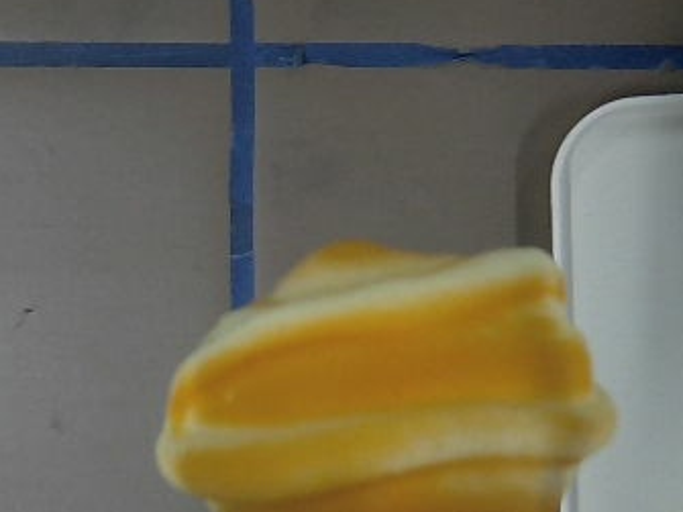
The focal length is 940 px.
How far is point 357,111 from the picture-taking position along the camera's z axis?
0.398 metres

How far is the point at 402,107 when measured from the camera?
0.397m

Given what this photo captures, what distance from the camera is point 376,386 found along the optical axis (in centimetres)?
11.1

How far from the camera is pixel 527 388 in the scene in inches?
4.47

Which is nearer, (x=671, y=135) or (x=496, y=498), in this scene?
(x=496, y=498)

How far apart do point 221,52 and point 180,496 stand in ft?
0.647

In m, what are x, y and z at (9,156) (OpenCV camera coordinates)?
(-0.141, -0.043, 0.398)

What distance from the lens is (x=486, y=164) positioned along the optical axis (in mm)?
402

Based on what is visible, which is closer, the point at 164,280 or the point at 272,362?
the point at 272,362

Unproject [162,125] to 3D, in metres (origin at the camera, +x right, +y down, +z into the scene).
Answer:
(-0.076, -0.055, 0.397)

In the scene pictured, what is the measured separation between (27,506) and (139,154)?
0.168 metres

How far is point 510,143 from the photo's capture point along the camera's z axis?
0.400m

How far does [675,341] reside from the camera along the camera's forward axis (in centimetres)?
41.2

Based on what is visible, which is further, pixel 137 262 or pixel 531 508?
pixel 137 262

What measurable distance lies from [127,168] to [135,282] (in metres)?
0.050

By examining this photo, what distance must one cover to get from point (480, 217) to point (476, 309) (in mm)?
293

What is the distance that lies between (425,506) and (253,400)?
2.3 cm

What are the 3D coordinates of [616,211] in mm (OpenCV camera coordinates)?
(117, -19, 403)

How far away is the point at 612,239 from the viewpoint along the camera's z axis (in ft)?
1.327

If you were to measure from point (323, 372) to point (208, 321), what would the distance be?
0.305 metres

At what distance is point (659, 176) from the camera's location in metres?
0.401
